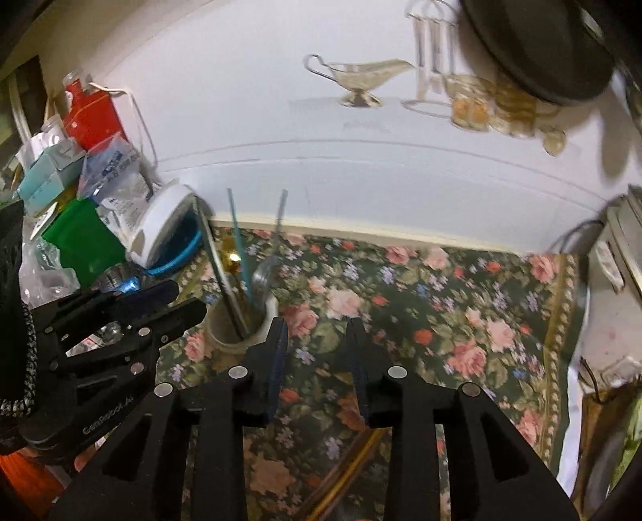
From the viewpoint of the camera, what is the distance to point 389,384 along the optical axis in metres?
0.07

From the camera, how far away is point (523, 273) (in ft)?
0.92

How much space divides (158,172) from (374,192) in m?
0.48

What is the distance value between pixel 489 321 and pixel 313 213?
35.3 cm

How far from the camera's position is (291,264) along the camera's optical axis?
445mm

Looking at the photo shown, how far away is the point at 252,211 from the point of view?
18.98 inches

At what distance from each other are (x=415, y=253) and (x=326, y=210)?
0.17 meters

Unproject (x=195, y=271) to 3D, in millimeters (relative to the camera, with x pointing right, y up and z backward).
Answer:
(-243, -12, -467)

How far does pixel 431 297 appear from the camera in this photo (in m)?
0.36

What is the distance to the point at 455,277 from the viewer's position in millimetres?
367

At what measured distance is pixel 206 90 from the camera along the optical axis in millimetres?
294

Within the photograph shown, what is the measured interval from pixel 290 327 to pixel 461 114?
38.3 centimetres

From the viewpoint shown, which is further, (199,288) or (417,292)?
(199,288)

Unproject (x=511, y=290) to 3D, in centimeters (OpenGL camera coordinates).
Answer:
(31.2, -4.0, -29.8)

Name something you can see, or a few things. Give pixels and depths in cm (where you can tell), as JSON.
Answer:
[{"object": "fork", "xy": [265, 275], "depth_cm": 28.9}, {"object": "cream utensil cup", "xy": [229, 333], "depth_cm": 30.3}, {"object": "green box", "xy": [84, 239]}, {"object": "floral cloth", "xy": [420, 305], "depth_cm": 35.3}, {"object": "blue bowl", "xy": [169, 235]}, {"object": "gold spoon", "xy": [231, 259], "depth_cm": 29.8}]

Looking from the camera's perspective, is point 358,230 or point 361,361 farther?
point 358,230

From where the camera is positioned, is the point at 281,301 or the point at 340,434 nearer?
the point at 340,434

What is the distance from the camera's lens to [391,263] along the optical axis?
40.9 cm
